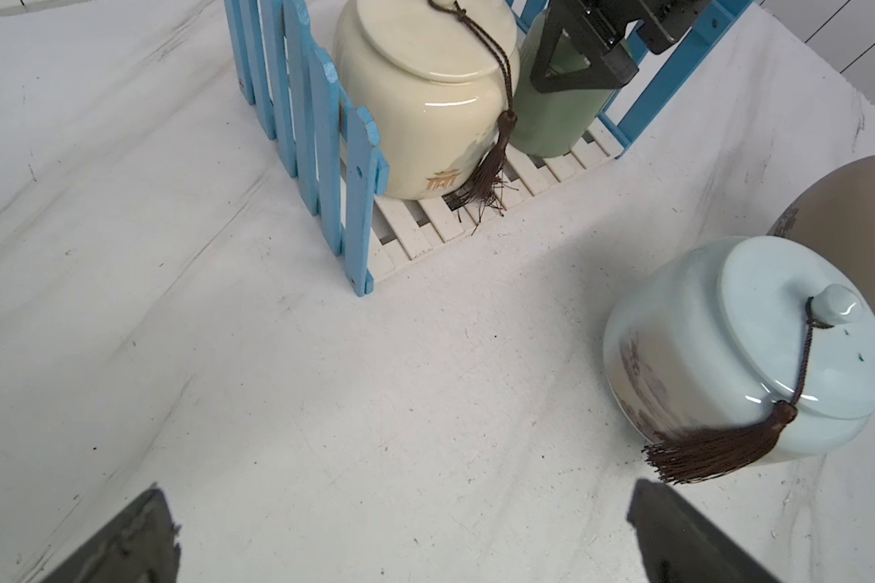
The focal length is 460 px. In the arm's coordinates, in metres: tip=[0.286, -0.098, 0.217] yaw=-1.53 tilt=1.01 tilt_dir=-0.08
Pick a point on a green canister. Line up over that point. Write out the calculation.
Green canister: at (558, 116)
Spot straight below the gripper: (327, 523)
Offset right in the image ~ 0.156 m
Offset up in the image ~ 0.254 m
Image right, in the arm's axes = (cos(yaw), sin(yaw)) = (cos(-1.53), sin(-1.53)) = (0.041, -0.999)
Image up, in the arm's axes = (-sin(yaw), cos(yaw)) = (0.999, 0.041)
Move = offset right * image right + offset up * image up = 0.156 * (0.041, -0.999) + 0.254 * (0.999, 0.041) = (0.260, -0.145) m
Target = tip + move = (0.286, -0.098) + (0.260, -0.145) = (0.546, -0.243) m
Length of the move = sqrt(0.260**2 + (-0.145)**2) = 0.298 m
Lined up before moving (within 0.02 m)? 0.298 >= 0.02, so no
